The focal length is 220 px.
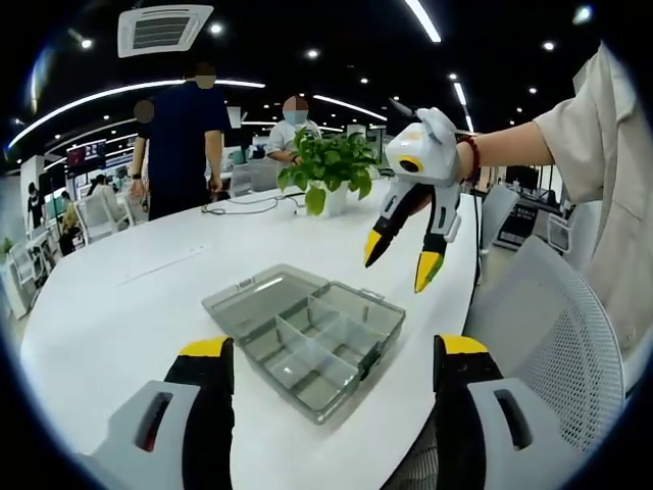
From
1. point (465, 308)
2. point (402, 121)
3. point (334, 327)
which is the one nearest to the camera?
point (334, 327)

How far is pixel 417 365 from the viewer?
21.2cm

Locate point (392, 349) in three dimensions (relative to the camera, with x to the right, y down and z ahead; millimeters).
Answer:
(77, 133, 240)

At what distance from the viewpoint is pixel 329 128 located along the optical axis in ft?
17.51

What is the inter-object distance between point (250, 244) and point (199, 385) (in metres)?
0.51

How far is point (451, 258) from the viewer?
1.523 feet

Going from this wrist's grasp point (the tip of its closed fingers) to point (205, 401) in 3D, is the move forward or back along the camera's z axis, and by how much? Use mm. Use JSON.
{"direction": "back", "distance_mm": 67}

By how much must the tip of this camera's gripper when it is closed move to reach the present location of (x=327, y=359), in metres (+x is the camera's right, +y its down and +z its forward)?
(-0.008, 0.055, 0.073)

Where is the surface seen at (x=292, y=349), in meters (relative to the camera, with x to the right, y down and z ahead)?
(-0.047, 0.128, 0.236)

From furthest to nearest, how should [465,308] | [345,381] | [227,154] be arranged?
[227,154]
[465,308]
[345,381]

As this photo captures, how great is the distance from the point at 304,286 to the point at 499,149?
34.9cm

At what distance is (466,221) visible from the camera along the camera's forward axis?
77.7cm

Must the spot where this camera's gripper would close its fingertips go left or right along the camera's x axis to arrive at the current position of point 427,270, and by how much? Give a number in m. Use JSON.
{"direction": "right", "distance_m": 0.100}

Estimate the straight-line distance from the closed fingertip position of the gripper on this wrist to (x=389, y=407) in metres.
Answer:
0.13

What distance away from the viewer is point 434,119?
176 mm

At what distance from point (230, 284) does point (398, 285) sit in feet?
1.02

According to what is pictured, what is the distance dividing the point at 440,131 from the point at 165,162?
1.22 metres

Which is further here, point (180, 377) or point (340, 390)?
point (340, 390)

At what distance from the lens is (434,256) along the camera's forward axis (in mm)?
216

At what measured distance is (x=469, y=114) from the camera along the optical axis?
404.6 centimetres

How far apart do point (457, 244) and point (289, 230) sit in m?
0.50

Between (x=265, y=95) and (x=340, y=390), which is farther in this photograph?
(x=265, y=95)

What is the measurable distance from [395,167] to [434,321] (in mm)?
224

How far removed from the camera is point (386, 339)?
0.20 m

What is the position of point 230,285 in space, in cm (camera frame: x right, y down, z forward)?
(-18.8, 7.7, 36.3)

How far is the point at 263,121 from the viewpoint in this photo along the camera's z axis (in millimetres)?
5053

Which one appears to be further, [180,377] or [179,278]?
[179,278]
